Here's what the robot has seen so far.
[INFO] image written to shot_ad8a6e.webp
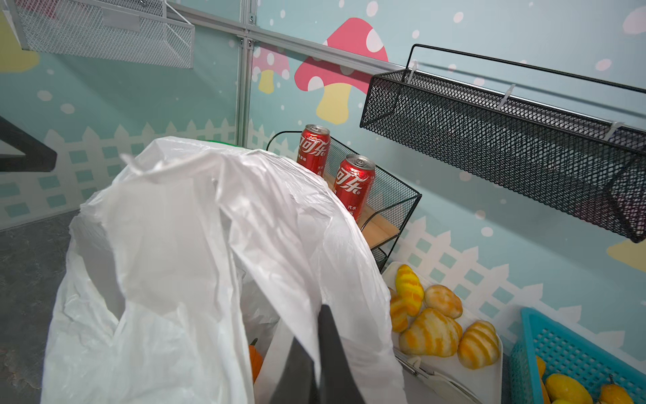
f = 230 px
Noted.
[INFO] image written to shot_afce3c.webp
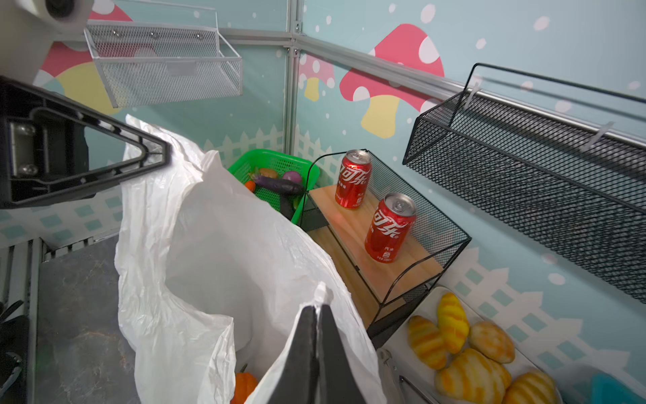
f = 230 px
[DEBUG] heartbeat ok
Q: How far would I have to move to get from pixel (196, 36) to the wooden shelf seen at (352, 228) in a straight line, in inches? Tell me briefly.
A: About 21.7 in apart.
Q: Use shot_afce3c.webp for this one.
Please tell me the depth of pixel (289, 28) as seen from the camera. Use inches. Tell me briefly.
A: Depth: 26.8 in.
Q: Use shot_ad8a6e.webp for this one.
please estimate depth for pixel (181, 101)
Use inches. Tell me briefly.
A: I'd estimate 26.4 in.
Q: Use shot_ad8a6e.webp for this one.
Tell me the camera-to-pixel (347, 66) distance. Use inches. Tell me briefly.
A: Close to 20.9 in.
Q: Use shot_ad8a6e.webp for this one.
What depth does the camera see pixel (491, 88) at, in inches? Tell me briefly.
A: That's 16.5 in.
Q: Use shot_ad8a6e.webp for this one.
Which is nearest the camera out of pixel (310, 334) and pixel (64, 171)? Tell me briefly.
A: That would be pixel (310, 334).
